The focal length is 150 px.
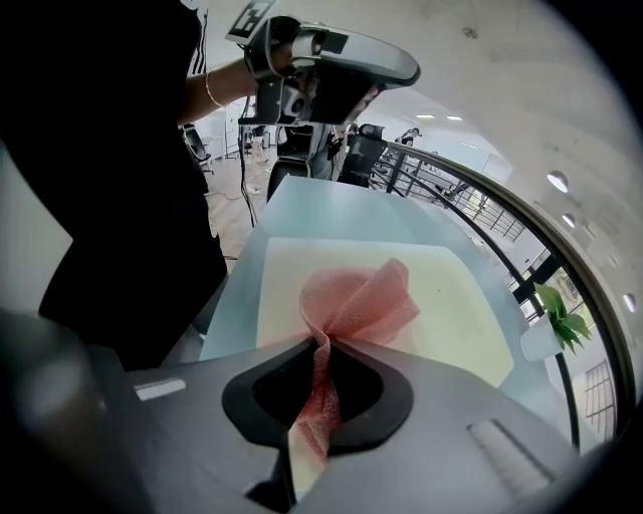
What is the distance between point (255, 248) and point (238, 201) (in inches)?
87.00

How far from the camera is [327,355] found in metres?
0.09

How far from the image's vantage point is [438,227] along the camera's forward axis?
48.9cm

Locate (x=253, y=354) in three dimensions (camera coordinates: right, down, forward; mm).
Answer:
(-35, 50, 70)

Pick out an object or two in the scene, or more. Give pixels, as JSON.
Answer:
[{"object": "cloth", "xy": [361, 300]}]

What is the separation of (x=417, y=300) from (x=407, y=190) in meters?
3.76

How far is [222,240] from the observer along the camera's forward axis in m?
1.38

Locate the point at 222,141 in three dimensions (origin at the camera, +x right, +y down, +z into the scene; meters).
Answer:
(-2.649, -3.252, 3.054)

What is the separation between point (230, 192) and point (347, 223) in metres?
2.58

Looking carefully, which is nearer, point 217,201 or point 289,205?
point 289,205

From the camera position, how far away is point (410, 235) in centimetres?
38.9

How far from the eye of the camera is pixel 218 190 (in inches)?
85.52

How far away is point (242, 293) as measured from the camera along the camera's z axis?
19.2 centimetres

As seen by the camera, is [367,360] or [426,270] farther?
[426,270]

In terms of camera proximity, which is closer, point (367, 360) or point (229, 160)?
point (367, 360)

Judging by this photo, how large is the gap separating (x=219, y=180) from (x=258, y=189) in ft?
3.33

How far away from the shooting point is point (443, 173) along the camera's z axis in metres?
3.15

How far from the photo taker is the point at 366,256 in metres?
0.20
